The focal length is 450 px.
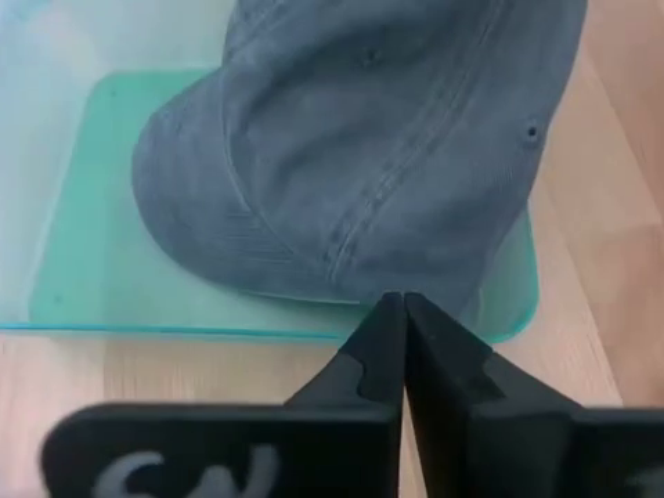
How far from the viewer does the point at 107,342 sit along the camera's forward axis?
0.234 meters

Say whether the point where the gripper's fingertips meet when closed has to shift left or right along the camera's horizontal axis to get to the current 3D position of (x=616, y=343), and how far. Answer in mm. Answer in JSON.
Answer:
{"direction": "right", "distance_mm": 111}

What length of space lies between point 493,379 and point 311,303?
16.2 cm

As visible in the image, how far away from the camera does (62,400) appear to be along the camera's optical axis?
0.745ft

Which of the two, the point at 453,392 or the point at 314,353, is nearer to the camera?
the point at 453,392

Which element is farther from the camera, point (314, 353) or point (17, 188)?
point (17, 188)

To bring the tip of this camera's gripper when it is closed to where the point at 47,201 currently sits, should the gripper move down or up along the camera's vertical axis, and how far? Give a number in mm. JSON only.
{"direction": "up", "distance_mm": 46}

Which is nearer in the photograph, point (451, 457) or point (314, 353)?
point (451, 457)

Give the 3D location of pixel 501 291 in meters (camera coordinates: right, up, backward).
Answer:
(0.080, -0.020, -0.208)

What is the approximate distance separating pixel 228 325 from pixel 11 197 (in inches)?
6.43

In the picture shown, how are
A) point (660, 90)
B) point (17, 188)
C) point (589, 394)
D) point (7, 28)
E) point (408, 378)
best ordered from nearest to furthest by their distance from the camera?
point (408, 378) → point (589, 394) → point (660, 90) → point (17, 188) → point (7, 28)

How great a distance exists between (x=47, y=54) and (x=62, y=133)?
0.071 metres

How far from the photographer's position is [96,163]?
274mm

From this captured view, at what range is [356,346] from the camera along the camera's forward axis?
0.076 metres

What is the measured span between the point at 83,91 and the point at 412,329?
29.7cm

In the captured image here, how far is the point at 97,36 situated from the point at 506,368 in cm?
34.7

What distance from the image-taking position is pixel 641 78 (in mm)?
234

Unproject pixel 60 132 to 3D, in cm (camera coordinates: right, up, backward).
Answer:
(-16.9, 7.3, -28.7)

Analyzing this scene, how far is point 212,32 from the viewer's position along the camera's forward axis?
0.966 feet

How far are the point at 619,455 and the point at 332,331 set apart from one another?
18.4cm

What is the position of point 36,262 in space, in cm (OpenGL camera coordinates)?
(-16.4, -0.7, -25.7)

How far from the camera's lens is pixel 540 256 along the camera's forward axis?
212 millimetres

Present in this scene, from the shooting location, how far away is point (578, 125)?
231 mm

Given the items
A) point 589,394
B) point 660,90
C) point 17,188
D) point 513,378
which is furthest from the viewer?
point 17,188

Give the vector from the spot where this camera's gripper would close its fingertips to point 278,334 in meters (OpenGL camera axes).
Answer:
(-0.042, -0.023, -0.110)

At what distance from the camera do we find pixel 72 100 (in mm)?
294

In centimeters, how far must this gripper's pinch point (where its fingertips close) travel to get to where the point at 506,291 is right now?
11.9
